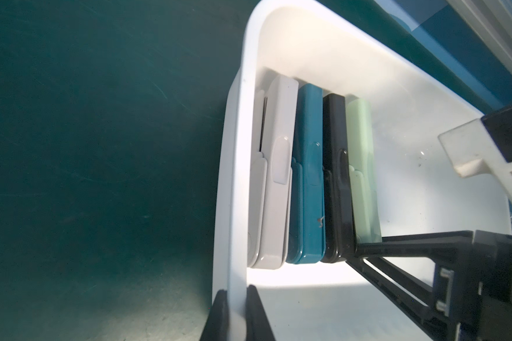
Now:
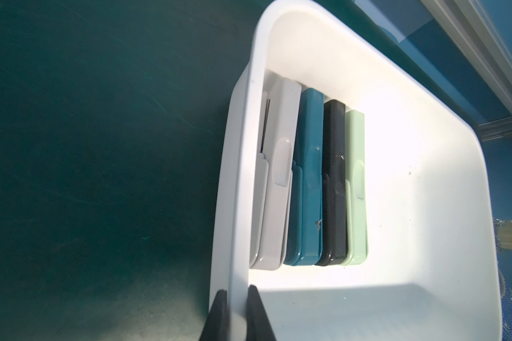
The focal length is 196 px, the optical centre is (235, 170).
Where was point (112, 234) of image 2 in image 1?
[115, 211]
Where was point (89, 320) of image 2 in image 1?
[92, 289]
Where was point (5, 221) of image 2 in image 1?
[19, 194]
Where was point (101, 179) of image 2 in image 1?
[105, 159]
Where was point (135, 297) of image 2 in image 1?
[136, 271]
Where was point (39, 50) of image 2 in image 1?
[51, 39]
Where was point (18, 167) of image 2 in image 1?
[31, 145]
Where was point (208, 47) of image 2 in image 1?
[210, 36]
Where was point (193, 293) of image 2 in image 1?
[193, 272]
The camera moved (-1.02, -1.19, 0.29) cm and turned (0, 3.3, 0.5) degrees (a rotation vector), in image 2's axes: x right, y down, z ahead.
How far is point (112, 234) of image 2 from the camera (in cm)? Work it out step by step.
Match in image 1: (115, 211)
Lens distortion: small
Corrected for the turn = (115, 211) rotated by (0, -3.3, -0.5) degrees = (99, 214)
Shift in y = 214 − 234 = -20 px
Pixels from centre = 214 − 170 = 44 px
Depth = (focal length × move down − pixels from centre × move ahead) ÷ shift = (196 × (-1.19) − 44 × 0.29) ÷ (-20) = (-233.24 − 12.76) ÷ (-20) = -246 ÷ (-20) = 12.3 cm
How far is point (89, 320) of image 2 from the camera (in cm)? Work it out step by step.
Match in image 1: (92, 289)
Lens distortion: small, but non-square pixels can throw off triangulation
Depth by eye ≈ 11.7 cm
